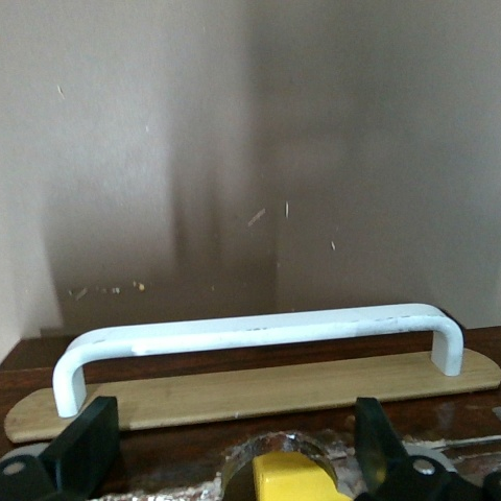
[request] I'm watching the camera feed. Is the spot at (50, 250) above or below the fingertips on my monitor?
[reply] Above
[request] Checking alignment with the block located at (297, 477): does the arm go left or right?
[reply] Right
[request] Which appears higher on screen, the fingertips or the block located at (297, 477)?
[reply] The fingertips
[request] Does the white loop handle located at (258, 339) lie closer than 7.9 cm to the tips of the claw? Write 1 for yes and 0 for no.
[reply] 1
